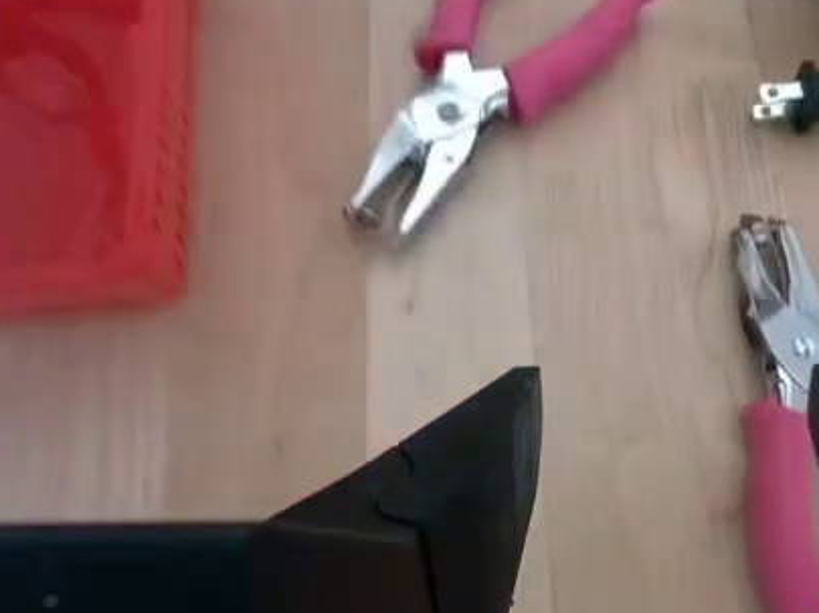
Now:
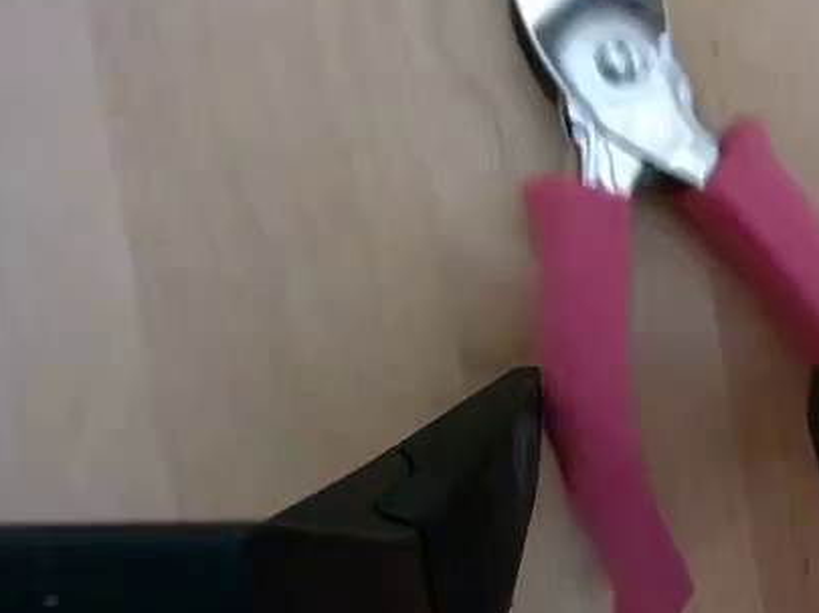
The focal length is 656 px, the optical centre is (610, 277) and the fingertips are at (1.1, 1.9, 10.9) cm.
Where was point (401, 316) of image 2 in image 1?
[675, 486]
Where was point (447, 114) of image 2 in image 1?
[703, 371]
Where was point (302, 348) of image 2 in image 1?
[624, 513]
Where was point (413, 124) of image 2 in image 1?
[686, 376]
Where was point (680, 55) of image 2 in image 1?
out of view
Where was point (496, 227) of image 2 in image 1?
[726, 437]
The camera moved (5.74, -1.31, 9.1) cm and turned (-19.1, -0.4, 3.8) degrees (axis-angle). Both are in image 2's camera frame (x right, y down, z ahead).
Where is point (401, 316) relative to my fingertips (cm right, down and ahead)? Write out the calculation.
In image 1: (675, 486)
Lens distortion: small
With the camera's turn undone = (675, 486) rotated by (19.1, 0.4, -3.8) degrees = (683, 256)
Parallax in x = 683 - 401 = 282 px
Pixels from centre = 683 - 610 = 73 px
Depth = (focal length · move right - pixels from centre · move ahead) / parallax = (656 · 5.74 - 73 · 9.1) / 282 = (3765.44 - 664.3) / 282 = 3101.14 / 282 = 11.0 cm
Right of the camera = (x - centre x) · depth / focal length = (401 - 610) · 11.0 / 656 = -3.5 cm
Down from the camera = (y - centre y) · depth / focal length = (316 - 277) · 11.0 / 656 = 0.7 cm
Offset = (right, down, depth) - fingertips = (-3.5, 0.7, 11.0) - (1.1, 1.9, 10.9) = (-4.6, -1.2, 0.1) cm
If I closed now, would that point be between the fingertips? maybe
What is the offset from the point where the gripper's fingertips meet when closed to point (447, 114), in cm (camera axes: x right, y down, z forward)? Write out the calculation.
In image 1: (703, 371)
Lens distortion: small
With the camera's turn undone = (703, 371) rotated by (19.1, 0.4, -3.8) degrees = (707, 144)
Parallax in x = 707 - 447 = 260 px
Pixels from centre = 707 - 610 = 97 px
Depth = (focal length · move right - pixels from centre · move ahead) / parallax = (656 · 5.74 - 97 · 9.1) / 260 = (3765.44 - 882.7) / 260 = 2882.74 / 260 = 11.1 cm
Right of the camera = (x - centre x) · depth / focal length = (447 - 610) · 11.1 / 656 = -2.8 cm
Down from the camera = (y - centre y) · depth / focal length = (114 - 277) · 11.1 / 656 = -2.8 cm
Offset = (right, down, depth) - fingertips = (-2.8, -2.8, 11.1) - (1.1, 1.9, 10.9) = (-3.9, -4.7, 0.2) cm
If I closed now, would that point be between the fingertips? no
